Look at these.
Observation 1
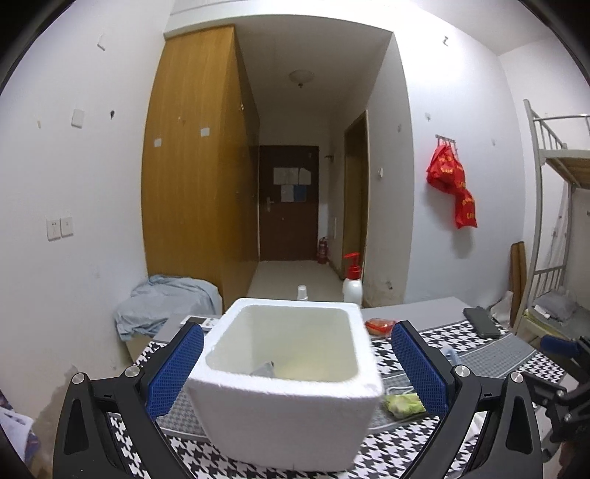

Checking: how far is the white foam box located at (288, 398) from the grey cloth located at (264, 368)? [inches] 6 in
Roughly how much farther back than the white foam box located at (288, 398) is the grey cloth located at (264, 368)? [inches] 5 in
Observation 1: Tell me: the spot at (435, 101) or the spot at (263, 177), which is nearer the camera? The spot at (435, 101)
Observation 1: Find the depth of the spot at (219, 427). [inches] 7 in
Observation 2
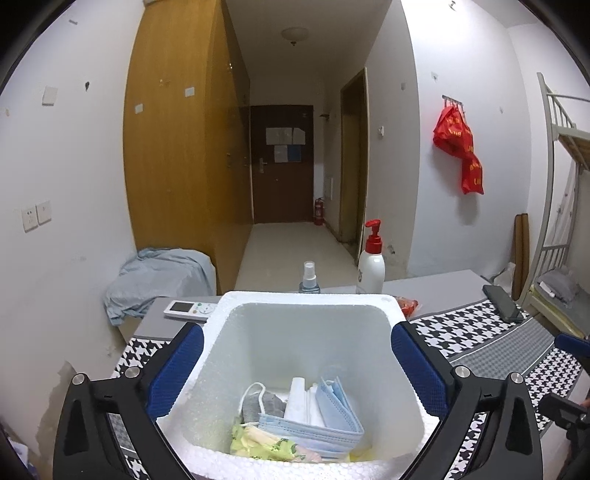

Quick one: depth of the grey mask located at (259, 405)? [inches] 7 in
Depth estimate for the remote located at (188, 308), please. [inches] 17 in
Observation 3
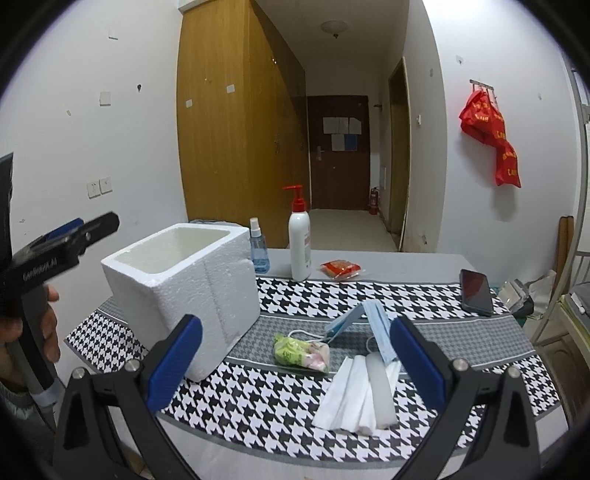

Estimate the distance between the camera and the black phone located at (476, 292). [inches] 14 in
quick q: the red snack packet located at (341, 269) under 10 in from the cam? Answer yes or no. No
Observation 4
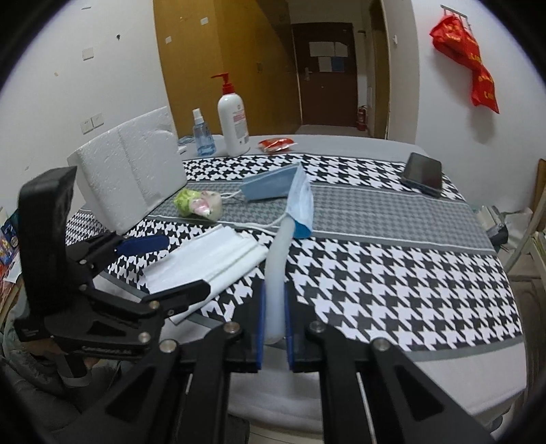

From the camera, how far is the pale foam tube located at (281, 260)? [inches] 5 in
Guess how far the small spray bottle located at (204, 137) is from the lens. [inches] 19 in
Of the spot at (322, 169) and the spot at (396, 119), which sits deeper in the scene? The spot at (396, 119)
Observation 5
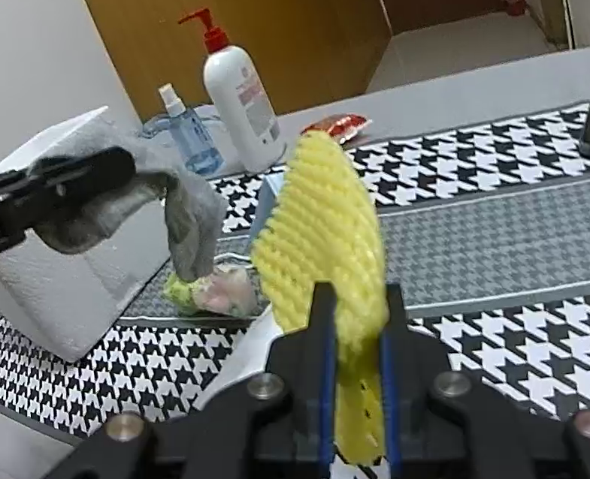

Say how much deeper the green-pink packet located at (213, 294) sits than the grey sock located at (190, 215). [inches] 5 in
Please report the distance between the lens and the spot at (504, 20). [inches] 118 in
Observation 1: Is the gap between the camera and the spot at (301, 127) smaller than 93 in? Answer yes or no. No
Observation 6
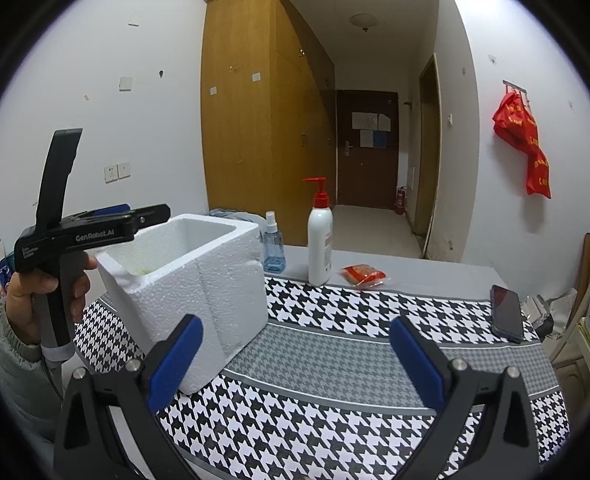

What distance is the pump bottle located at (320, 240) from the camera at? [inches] 15 in
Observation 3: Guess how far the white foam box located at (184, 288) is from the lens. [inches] 9 in
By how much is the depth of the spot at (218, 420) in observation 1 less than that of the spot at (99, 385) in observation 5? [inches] 7 in
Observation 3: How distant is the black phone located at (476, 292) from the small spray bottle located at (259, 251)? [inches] 20 in
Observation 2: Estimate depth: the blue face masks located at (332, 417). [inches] 7 in
